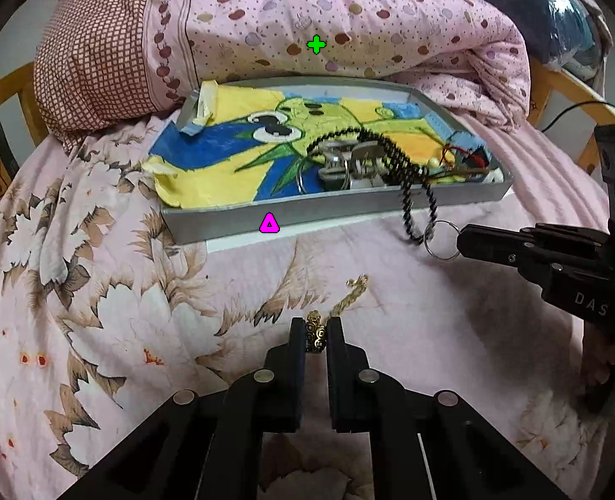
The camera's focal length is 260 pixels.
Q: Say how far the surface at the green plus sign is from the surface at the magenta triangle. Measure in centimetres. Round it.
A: About 26 cm
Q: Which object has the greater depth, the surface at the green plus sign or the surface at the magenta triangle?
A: The surface at the green plus sign
